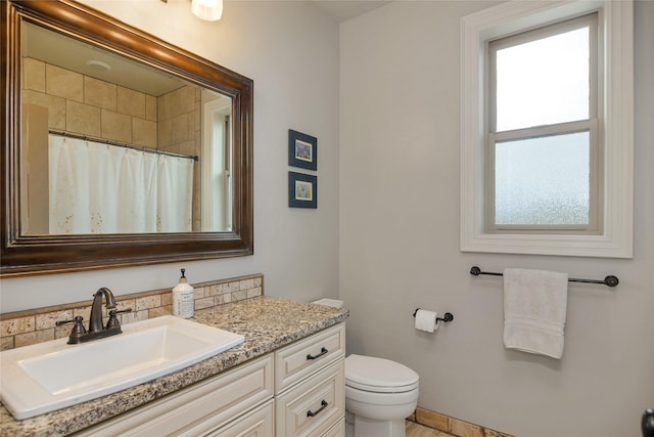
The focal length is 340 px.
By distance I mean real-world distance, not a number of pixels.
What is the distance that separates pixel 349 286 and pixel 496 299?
98 centimetres

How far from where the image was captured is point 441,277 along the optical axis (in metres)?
2.11

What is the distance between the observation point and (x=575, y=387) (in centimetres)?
174

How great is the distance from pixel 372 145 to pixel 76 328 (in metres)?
1.93

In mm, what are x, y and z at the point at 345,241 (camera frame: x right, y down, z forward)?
(141, 168, 2523)

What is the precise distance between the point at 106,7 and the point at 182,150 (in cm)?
57

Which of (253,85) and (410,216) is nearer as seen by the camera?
(253,85)

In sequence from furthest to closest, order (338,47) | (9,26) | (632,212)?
(338,47) → (632,212) → (9,26)

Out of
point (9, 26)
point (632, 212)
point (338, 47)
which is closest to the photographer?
point (9, 26)

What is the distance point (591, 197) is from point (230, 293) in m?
1.93

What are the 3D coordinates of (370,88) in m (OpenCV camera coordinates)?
(0.31, -0.92, 2.40)

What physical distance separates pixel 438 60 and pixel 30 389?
2.37 m

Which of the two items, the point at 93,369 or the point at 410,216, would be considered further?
the point at 410,216

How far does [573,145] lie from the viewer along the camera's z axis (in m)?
1.84

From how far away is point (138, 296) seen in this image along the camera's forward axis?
1307mm

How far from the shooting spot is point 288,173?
6.76 ft

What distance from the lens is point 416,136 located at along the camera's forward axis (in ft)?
7.24

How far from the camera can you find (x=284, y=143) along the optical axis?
204cm

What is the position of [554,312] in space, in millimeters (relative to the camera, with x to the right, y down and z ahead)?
(1161, 480, 1725)

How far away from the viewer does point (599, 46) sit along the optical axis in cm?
178

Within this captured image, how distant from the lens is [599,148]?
69.0 inches

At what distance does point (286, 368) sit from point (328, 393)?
336 millimetres

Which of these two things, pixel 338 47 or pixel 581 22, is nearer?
pixel 581 22
